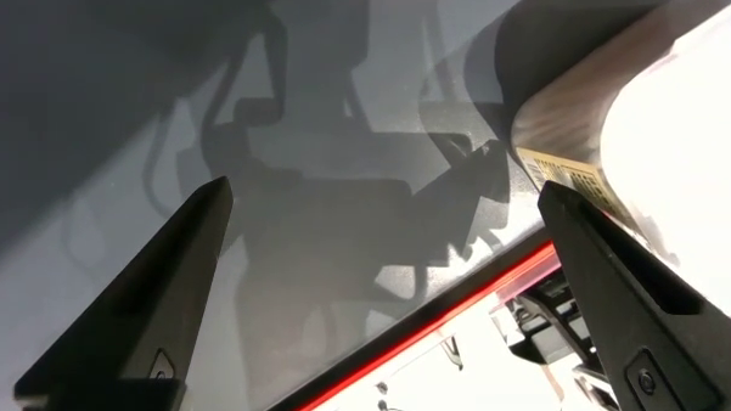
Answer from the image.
Q: how about point x=543, y=375, is it farther than 20 in from the camera
Reply YES or NO.
A: YES
Q: how about point x=96, y=248, is it farther than 3 in from the camera
Reply YES or NO.
A: YES
Q: how about point x=156, y=350, is it farther than 1.9 in from the camera
Reply YES or NO.
A: YES
Q: how about point x=429, y=180, is it farther than 20 in from the camera
Reply YES or NO.
A: NO
